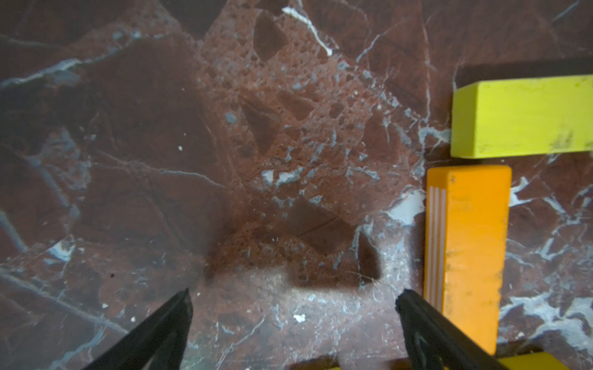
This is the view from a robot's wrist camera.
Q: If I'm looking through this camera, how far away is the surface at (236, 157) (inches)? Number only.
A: 3.8
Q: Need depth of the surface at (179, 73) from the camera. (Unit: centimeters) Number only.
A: 9.2
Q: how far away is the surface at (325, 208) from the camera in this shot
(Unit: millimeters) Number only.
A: 102
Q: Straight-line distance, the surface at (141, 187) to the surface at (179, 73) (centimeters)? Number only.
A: 5.2
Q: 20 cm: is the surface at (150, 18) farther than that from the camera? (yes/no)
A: No.
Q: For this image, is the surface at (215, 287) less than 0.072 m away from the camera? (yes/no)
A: No.
